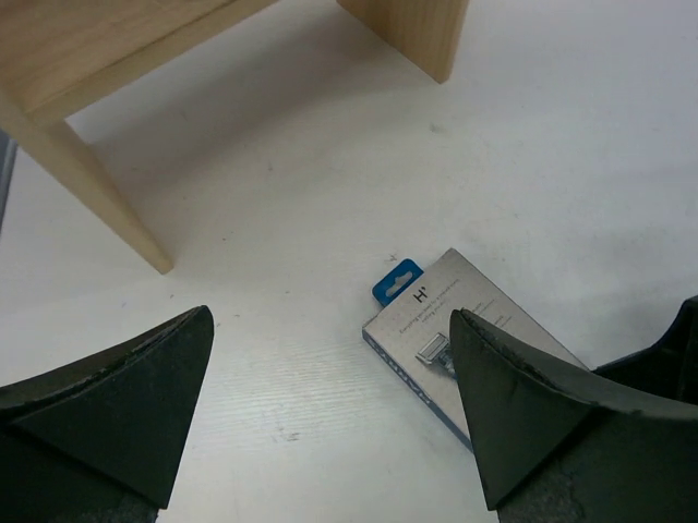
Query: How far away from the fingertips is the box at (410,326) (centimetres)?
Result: approx. 22.0 centimetres
